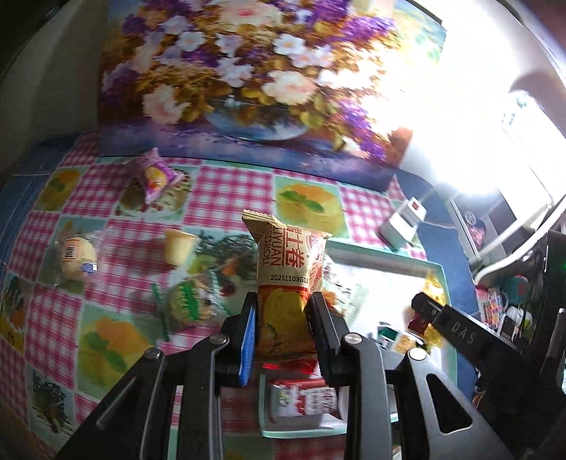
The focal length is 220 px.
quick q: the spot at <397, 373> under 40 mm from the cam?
no
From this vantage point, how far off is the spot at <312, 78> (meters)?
0.257 m
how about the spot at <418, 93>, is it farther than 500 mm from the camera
no
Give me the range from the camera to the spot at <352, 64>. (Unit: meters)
0.237 m
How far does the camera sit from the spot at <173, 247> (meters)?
0.222 m
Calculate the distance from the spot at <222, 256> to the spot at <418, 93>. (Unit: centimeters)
42.1 cm
